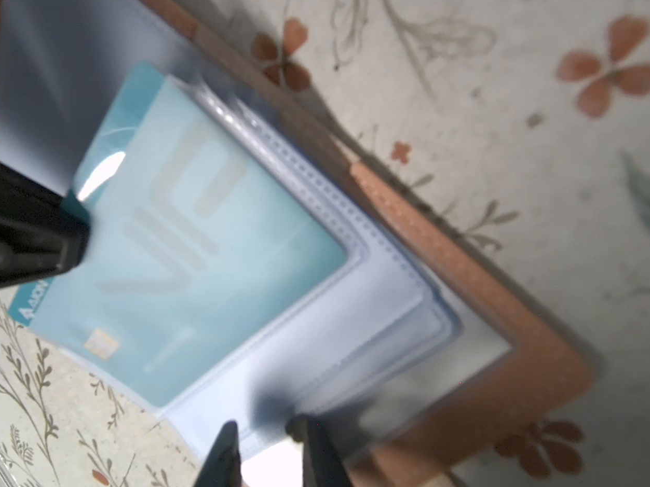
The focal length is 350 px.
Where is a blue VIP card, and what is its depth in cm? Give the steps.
Location: (207, 254)
Endpoints: (74, 181), (242, 342)
Span in the image = √((242 - 74)² + (342 - 181)²) = 233 px
Actual span ≈ 5.3 cm
Distance from the camera = focal length × actual span / span in the image = 350 × 5.3 / 233 = 8.0 cm
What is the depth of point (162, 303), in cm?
8.8
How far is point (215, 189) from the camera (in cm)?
7.3
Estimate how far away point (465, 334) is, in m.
0.072
